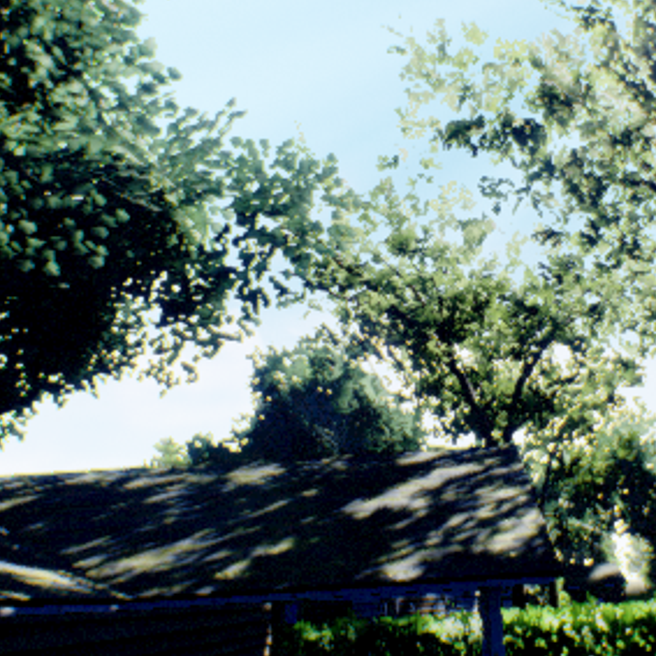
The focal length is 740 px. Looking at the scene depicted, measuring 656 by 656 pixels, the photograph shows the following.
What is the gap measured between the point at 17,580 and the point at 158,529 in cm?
341

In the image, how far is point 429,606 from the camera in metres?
31.3

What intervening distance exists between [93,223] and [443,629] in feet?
49.1

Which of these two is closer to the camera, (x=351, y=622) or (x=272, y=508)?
(x=272, y=508)

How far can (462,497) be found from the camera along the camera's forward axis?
10.3 metres

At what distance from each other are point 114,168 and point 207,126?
8.72 feet

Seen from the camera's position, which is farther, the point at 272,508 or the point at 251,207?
the point at 251,207

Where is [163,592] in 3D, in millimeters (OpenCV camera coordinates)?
(-1532, 2594, 8121)

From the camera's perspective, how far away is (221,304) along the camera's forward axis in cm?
2370

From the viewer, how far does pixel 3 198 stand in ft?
51.5

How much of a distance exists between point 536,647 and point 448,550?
1253cm

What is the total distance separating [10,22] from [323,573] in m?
12.4

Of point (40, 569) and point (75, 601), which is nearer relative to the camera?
point (75, 601)

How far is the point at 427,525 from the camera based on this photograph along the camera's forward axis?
9252mm

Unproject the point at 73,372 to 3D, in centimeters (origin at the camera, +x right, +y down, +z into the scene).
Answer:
(-713, 114, 2370)

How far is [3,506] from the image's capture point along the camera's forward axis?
12639 millimetres

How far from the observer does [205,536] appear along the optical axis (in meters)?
9.86

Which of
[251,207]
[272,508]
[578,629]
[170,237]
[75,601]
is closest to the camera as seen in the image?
[75,601]

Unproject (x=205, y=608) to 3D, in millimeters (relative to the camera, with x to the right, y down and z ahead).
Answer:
(-1954, 4811, 14043)

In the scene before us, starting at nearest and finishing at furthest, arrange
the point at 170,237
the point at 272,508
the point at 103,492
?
the point at 272,508 < the point at 103,492 < the point at 170,237

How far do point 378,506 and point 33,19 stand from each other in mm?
11620

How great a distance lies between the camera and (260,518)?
34.1ft

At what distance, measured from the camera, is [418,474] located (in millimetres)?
11898
